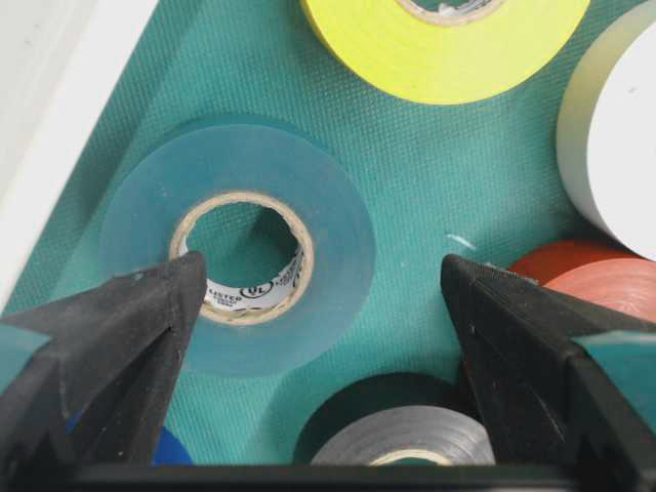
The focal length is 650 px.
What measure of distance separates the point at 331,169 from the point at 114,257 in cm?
6.0

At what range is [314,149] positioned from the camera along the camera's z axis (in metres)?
0.17

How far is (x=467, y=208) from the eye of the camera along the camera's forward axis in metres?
0.20

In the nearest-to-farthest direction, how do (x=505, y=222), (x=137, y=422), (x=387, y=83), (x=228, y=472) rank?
1. (x=228, y=472)
2. (x=137, y=422)
3. (x=387, y=83)
4. (x=505, y=222)

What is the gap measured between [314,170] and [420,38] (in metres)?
0.04

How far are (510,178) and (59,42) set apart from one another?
0.13m

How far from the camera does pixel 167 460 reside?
7.61 inches

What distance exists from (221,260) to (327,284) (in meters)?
0.03

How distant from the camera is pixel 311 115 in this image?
180mm

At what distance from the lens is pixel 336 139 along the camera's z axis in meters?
0.18

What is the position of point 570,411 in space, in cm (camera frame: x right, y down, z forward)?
(3.4, 2.3, 8.7)

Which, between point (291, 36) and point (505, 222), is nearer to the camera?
point (291, 36)

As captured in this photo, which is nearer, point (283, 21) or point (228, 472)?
point (228, 472)

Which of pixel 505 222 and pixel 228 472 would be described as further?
pixel 505 222

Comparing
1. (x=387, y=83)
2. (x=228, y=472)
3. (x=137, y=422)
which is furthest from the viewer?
(x=387, y=83)

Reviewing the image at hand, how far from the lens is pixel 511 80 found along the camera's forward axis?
164 mm

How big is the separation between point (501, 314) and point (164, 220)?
0.09 meters

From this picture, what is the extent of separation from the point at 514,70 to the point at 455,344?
89 millimetres

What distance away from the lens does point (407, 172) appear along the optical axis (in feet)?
0.62

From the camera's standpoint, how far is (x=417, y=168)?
189 mm

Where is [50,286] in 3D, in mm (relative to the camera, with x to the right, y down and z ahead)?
(-76, 13, 185)

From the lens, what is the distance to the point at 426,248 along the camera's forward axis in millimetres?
197

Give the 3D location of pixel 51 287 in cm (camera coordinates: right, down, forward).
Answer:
(-7.6, 1.3, 18.5)
